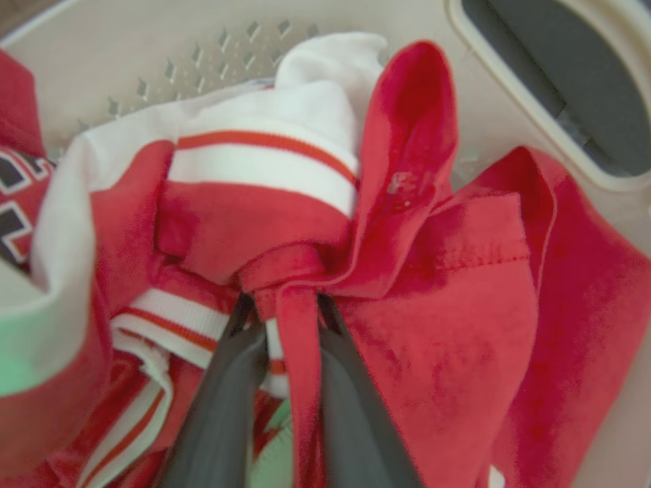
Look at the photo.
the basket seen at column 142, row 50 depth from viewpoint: 5.0 inches
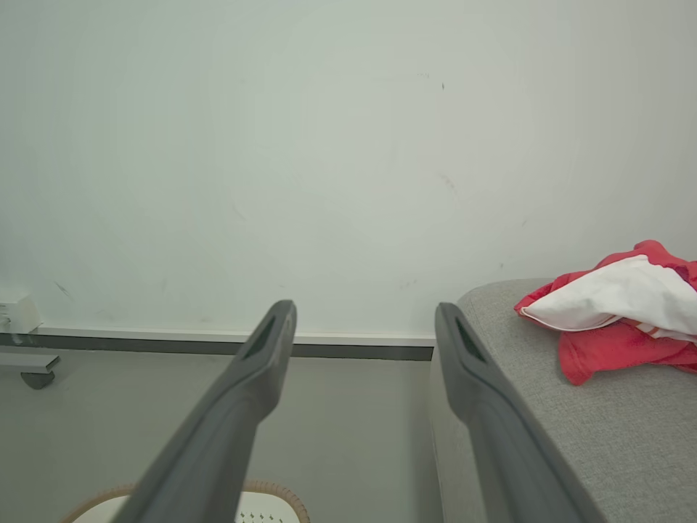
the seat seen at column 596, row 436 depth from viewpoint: 9.6 inches
